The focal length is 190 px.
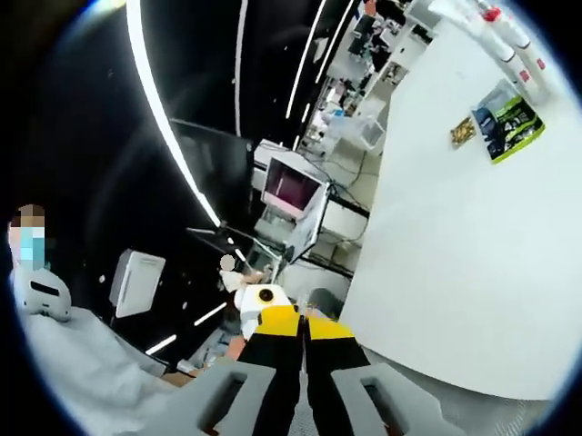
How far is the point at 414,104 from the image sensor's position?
1.556 feet

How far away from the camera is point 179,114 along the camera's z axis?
1768mm

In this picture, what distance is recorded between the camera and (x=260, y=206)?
5.424m

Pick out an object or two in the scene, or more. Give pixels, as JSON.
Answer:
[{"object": "green packet", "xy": [505, 118]}]

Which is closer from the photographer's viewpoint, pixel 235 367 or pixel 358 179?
pixel 235 367

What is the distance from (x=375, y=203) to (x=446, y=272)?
1.217 feet

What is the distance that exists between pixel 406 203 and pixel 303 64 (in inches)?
200.99

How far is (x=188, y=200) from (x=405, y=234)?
129.98 inches

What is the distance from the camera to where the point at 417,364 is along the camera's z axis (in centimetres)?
16.3

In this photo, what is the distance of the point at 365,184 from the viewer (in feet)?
9.780

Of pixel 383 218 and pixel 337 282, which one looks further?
pixel 337 282

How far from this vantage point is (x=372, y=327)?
301mm

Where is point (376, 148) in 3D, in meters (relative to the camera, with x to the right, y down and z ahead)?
(0.777, -0.836, 1.812)

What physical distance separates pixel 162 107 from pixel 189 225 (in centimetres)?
242.6

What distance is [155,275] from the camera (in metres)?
2.235

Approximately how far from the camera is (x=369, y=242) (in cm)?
47.6

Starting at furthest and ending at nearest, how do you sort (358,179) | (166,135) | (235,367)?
(358,179)
(166,135)
(235,367)

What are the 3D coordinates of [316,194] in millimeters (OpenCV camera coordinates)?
(53, -128, 751)
